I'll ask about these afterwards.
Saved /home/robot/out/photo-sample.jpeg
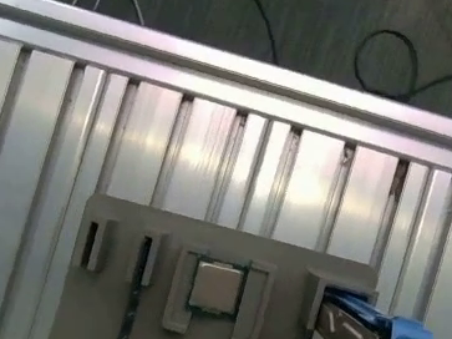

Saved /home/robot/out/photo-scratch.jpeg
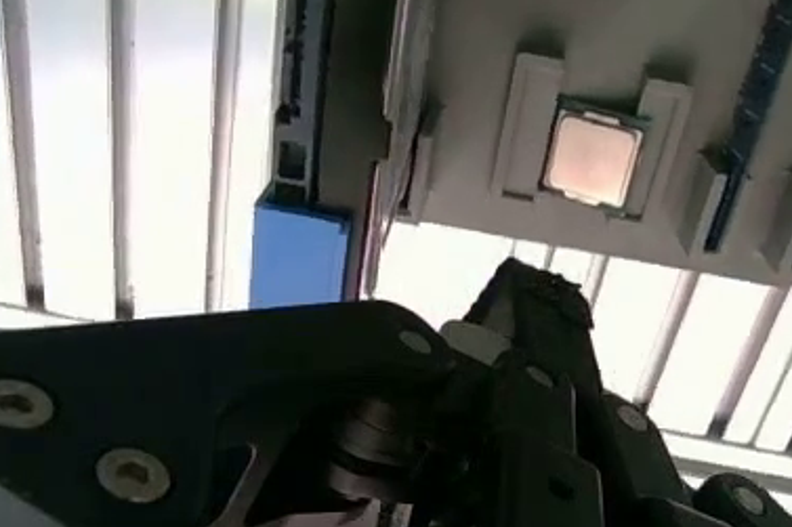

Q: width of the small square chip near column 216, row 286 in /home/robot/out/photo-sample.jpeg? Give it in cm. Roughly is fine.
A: 3 centimetres
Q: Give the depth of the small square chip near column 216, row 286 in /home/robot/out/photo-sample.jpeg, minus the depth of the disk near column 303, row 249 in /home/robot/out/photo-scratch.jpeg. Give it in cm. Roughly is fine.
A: 15 centimetres
